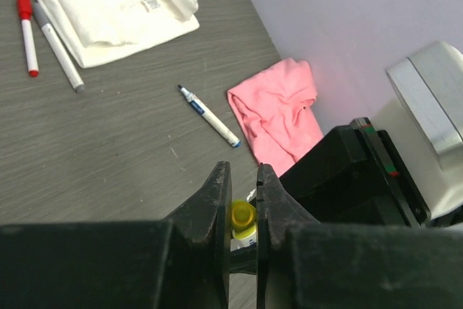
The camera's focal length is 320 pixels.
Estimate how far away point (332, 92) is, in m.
0.727
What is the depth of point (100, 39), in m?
0.412
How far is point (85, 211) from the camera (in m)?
0.354
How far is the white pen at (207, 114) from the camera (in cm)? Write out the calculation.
True size ≈ 13.9 cm
Edges: (177, 85), (239, 146)
Size in the image = √((239 − 177)² + (146 − 85)²) = 87 px
Depth = focal length × true size ÷ size in the image = 320 × 13.9 ÷ 87 = 51.1 cm
